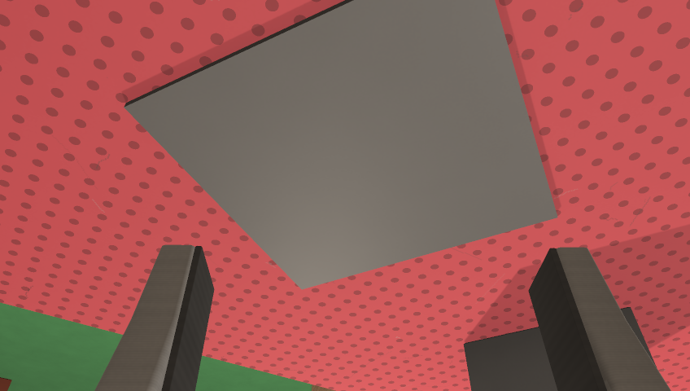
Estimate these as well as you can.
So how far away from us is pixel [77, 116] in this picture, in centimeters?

16.2 cm

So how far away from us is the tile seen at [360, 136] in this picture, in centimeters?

16.5 cm

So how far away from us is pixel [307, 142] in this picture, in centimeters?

16.7 cm

